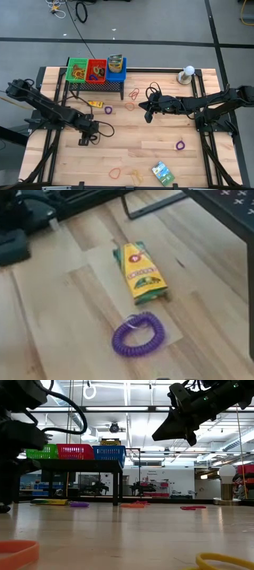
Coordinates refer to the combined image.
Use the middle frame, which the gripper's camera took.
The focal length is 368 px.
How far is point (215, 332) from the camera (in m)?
0.35
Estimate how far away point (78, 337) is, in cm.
37.8
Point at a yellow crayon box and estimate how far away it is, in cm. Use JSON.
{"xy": [141, 274], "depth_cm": 40.1}
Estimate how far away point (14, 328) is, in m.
0.41
